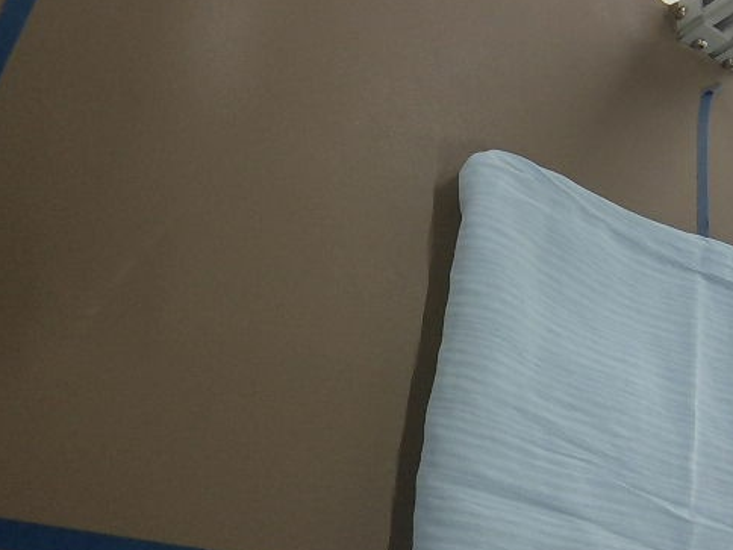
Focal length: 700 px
the shirt at pixel x=606, y=399 depth estimate	14.4 inches
the point at x=32, y=453 depth from viewpoint	10.0 inches
Euclidean distance the point at x=32, y=453 to the shirt at pixel x=606, y=399	10.5 inches
the point at x=218, y=520 depth value	10.8 inches
depth of the point at x=436, y=414	12.5 inches
the point at x=579, y=403 compared to the point at x=306, y=397, nearer	The point at x=306, y=397
depth reading for the point at x=179, y=385	11.0 inches
